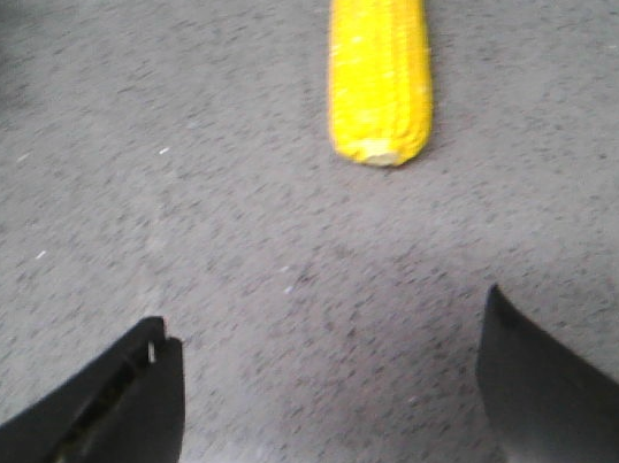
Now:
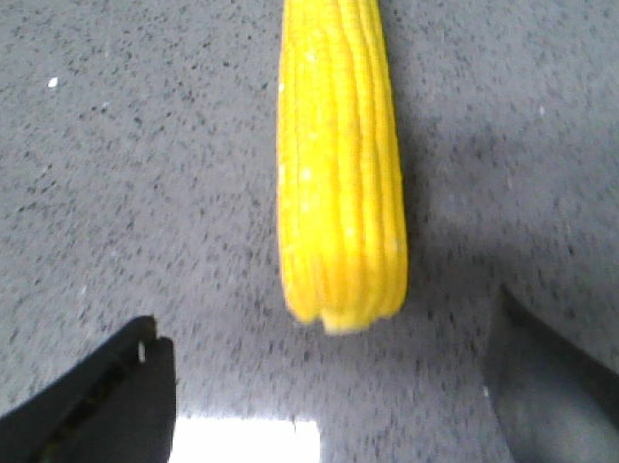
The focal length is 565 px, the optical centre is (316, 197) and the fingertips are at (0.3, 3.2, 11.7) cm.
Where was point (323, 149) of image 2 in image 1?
[369, 22]
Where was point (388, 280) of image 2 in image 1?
[416, 114]
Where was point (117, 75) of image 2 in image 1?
[203, 0]
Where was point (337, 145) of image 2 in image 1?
[380, 19]
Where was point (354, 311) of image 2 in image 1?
[388, 137]
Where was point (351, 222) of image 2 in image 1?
[389, 68]
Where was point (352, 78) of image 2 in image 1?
out of view
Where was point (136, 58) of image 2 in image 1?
out of view
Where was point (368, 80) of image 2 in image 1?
out of view
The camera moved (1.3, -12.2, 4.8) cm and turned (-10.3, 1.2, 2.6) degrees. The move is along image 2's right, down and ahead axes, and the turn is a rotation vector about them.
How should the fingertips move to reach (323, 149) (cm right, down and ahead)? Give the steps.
Match in image 1: (369, 22)
Lens distortion: small
Without the rotation = (369, 22) rotated by (10.3, -1.2, -2.6) degrees = (350, -99)
Shift in y = -99 - 149 = -248 px
Pixels from centre = -99 - 197 = -296 px
Depth = (focal length * move down - pixels from centre * move ahead) / shift = (565 * (-12.2) - (-296) * 4.8) / (-248) = (-6893 - (-1420.8)) / (-248) = -5472.2 / (-248) = 22.1 cm
Right of the camera = (x - centre x) * depth / focal length = (323 - 316) * 22.1 / 565 = 0.3 cm
Down from the camera = (y - centre y) * depth / focal length = (149 - 197) * 22.1 / 565 = -1.9 cm
Offset = (right, down, depth) - fingertips = (0.3, -1.9, 22.1) - (0.3, 3.2, 11.7) = (0.0, -5.1, 10.4) cm
Is that point where the fingertips would close? no
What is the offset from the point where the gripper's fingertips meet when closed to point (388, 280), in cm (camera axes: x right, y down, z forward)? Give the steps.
Match in image 1: (416, 114)
Lens distortion: small
Without the rotation = (416, 114) rotated by (10.3, -1.2, -2.6) degrees = (402, 2)
Shift in y = 2 - 280 = -278 px
Pixels from centre = 2 - 197 = -195 px
Depth = (focal length * move down - pixels from centre * move ahead) / shift = (565 * (-12.2) - (-195) * 4.8) / (-278) = (-6893 - (-936)) / (-278) = -5957 / (-278) = 21.4 cm
Right of the camera = (x - centre x) * depth / focal length = (388 - 316) * 21.4 / 565 = 2.7 cm
Down from the camera = (y - centre y) * depth / focal length = (280 - 197) * 21.4 / 565 = 3.1 cm
Offset = (right, down, depth) - fingertips = (2.7, 3.1, 21.4) - (0.3, 3.2, 11.7) = (2.4, -0.1, 9.7) cm
Is that point where the fingertips would close? no
